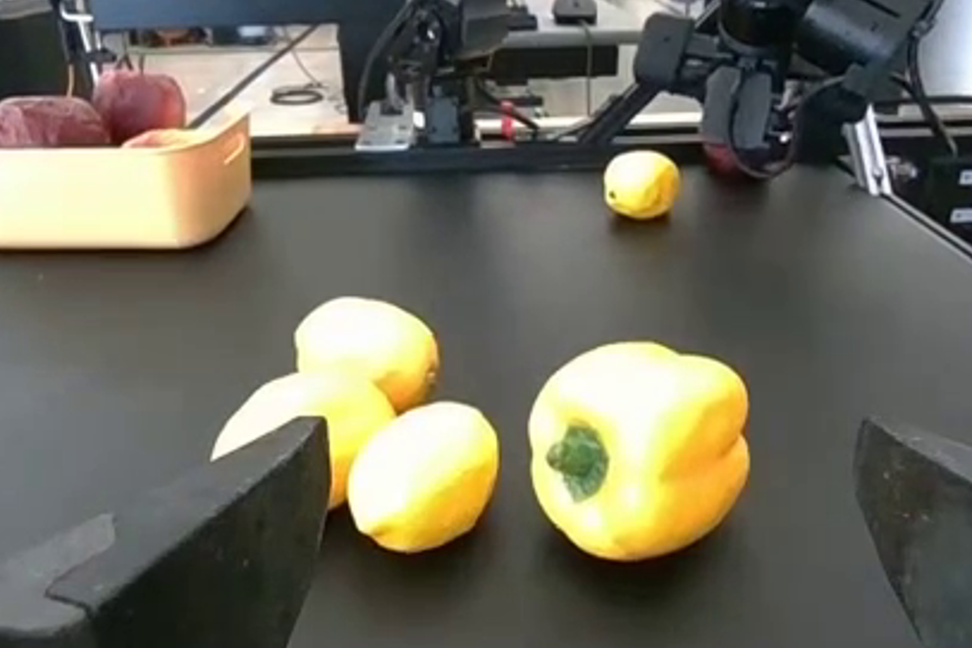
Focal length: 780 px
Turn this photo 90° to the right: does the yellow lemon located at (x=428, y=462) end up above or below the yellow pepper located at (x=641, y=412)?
Above
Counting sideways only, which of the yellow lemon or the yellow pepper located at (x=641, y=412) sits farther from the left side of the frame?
The yellow pepper
